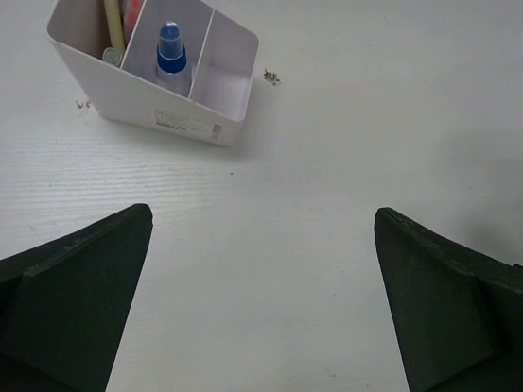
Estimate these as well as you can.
Swiping the blue-and-white tube at <171, 56> toward the gripper: left or right, from the camera's view?
[1] left [2] right
2
In a sideways sweep starting at the far right edge of the camera view, does the gripper line up with the yellow pen at <113, 15> after or before its current spot?
[1] after [2] before
1
If this photo were printed as a transparency, would the yellow pen at <113, 15> appear on the left or right when viewed face-down?
[1] left [2] right
2
